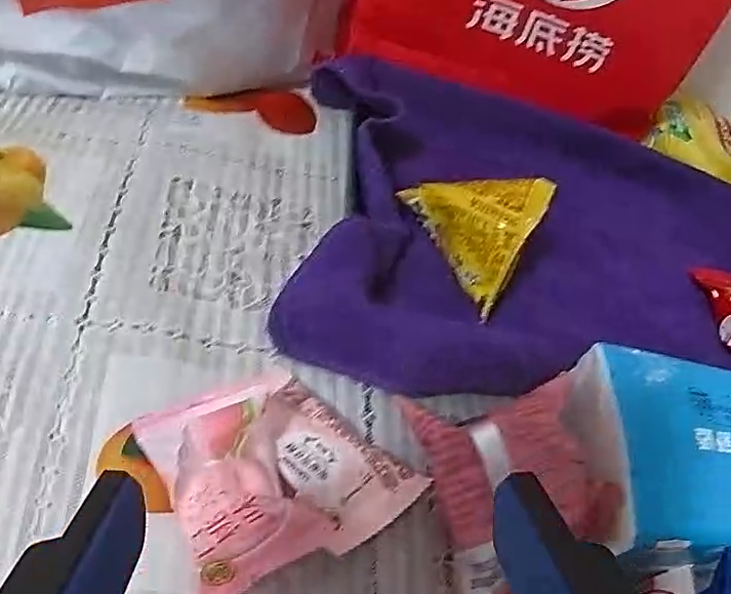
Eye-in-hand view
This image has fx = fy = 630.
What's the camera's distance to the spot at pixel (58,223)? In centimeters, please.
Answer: 27.5
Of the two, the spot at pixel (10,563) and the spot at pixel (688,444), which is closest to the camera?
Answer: spot at pixel (10,563)
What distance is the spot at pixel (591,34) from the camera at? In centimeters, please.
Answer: 36.3
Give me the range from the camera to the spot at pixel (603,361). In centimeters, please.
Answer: 24.1
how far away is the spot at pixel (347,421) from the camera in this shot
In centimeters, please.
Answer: 25.6
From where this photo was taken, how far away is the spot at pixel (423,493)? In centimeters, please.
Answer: 24.5
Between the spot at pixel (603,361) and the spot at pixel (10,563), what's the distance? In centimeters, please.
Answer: 23.6
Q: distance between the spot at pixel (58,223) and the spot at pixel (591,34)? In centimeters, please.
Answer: 33.3
